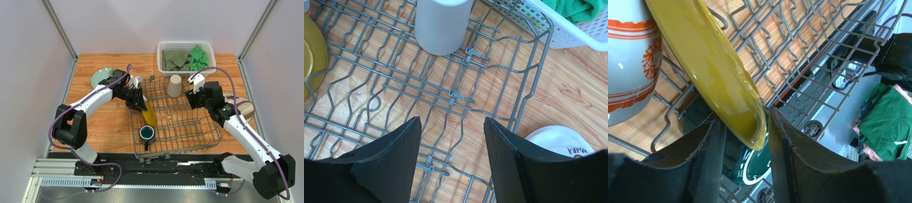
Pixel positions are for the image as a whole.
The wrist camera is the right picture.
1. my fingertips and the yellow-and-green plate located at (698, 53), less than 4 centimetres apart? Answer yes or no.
No
